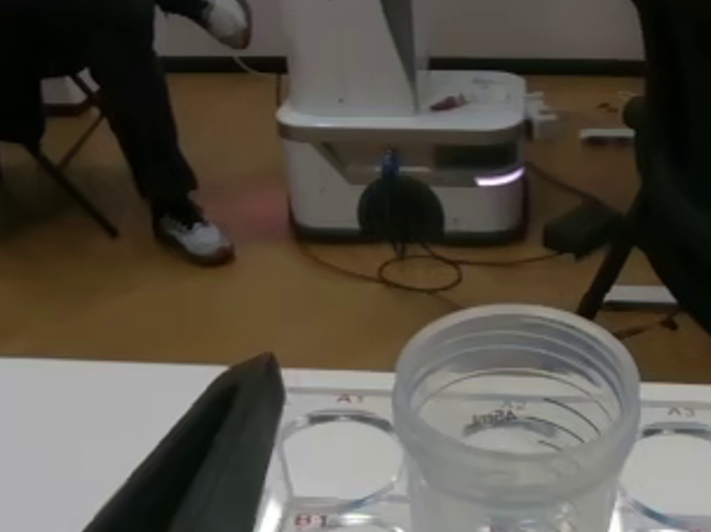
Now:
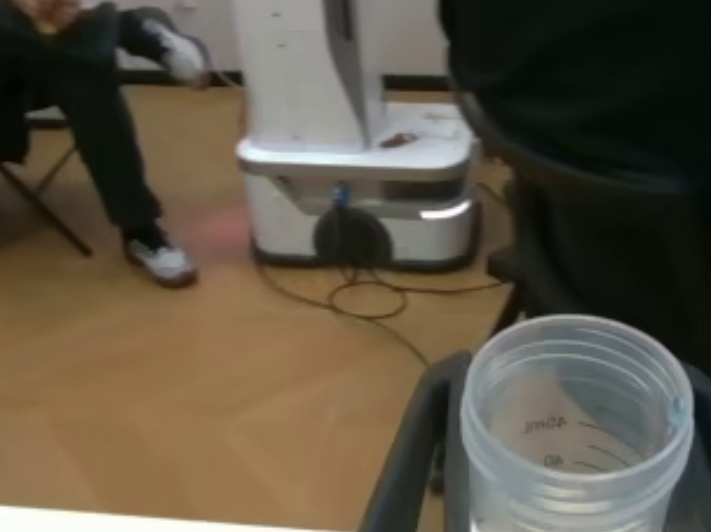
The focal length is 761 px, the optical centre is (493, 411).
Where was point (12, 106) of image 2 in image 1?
[31, 78]
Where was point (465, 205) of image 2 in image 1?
[519, 172]
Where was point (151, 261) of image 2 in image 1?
[184, 237]
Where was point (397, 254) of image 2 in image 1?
[449, 225]
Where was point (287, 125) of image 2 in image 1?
[332, 87]
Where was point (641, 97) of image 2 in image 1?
out of view
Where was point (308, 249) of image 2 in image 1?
[354, 222]
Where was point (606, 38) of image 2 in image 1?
out of view
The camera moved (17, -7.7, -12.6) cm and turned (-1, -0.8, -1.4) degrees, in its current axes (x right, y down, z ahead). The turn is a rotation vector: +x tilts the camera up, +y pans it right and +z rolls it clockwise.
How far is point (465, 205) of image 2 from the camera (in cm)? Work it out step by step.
Match in image 1: (519, 172)
Lens distortion: small
Without the rotation = (519, 172) rotated by (1, 0.8, 1.4) degrees = (536, 158)
Disparity in x = 536 − 465 = 71 px
Pixels from centre = 536 − 493 = 43 px
Depth = (focal length × move right − pixels from centre × move ahead) / disparity = (761 × 17 − 43 × (-12.6)) / 71 = (12937 − (-541.8)) / 71 = 13478.8 / 71 = 189.8 cm
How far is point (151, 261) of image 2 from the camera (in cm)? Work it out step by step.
Match in image 1: (184, 237)
Lens distortion: small
Without the rotation = (184, 237) rotated by (1, 0.8, 1.4) degrees = (200, 217)
Disparity in x = 200 − 151 = 49 px
Pixels from centre = 200 − 493 = -293 px
Depth = (focal length × move right − pixels from centre × move ahead) / disparity = (761 × 17 − (-293) × (-12.6)) / 49 = (12937 − 3691.8) / 49 = 9245.2 / 49 = 188.7 cm
